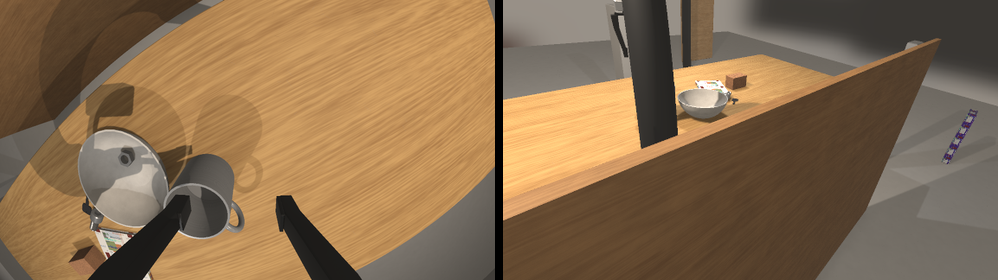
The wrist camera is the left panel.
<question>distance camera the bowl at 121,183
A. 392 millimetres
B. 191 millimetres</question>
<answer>A</answer>
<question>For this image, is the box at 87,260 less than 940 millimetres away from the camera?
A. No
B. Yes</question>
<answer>B</answer>
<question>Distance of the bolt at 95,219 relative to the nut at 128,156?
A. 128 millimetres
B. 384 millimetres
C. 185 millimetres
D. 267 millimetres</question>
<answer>C</answer>
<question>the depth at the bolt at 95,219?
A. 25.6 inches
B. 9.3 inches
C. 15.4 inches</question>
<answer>C</answer>
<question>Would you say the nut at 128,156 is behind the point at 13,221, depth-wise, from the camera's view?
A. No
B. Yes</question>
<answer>A</answer>
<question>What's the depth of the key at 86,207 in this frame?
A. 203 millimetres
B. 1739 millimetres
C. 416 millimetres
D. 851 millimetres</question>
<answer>C</answer>
